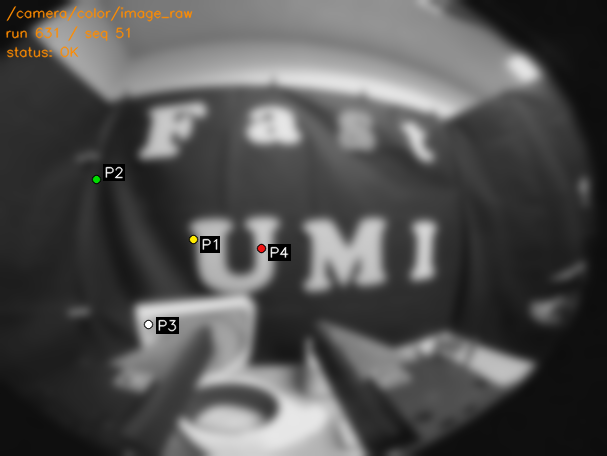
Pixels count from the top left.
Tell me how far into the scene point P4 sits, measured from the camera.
about 786 millimeters
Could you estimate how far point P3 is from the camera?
about 275 millimeters
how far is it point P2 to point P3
about 829 millimeters
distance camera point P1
about 733 millimeters
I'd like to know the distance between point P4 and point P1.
about 252 millimeters
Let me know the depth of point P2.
about 622 millimeters
